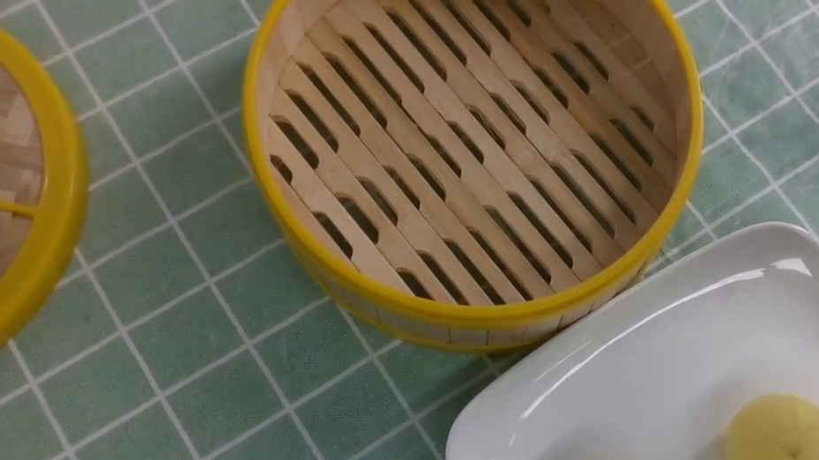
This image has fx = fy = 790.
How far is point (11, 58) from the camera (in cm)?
42.6
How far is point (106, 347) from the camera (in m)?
0.407
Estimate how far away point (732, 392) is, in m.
0.416
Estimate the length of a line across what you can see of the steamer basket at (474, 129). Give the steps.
Real size ≈ 20.7 cm
Opposite edges: (255, 175), (694, 175)
Size in the image = 694 - 255 = 439 px
